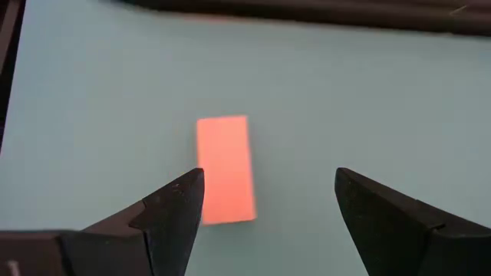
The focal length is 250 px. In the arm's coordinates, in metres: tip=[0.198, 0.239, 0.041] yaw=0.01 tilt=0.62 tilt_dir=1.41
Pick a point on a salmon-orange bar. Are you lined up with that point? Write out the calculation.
Salmon-orange bar: at (225, 169)
Spot straight below the gripper: (256, 190)
Gap right in the picture ≈ -0.019 m
Gap up in the picture ≈ 0.011 m
Picture right, in the arm's axes = (cos(yaw), sin(yaw)) = (cos(0.01), sin(0.01)) = (1.000, 0.010)
Picture up, in the arm's axes = (-sin(yaw), cos(yaw)) = (-0.010, 1.000)
Move = gap right · picture right + gap up · picture up = -0.019 · (1.000, 0.010) + 0.011 · (-0.010, 1.000) = (-0.019, 0.011) m
Goal = tip + move = (0.198, 0.239) + (-0.019, 0.011) = (0.179, 0.250) m
Length of the move = √((-0.019)² + 0.011²) = 0.022 m
Lined up (within 0.02 m)? 0.022 ≥ 0.02, so no
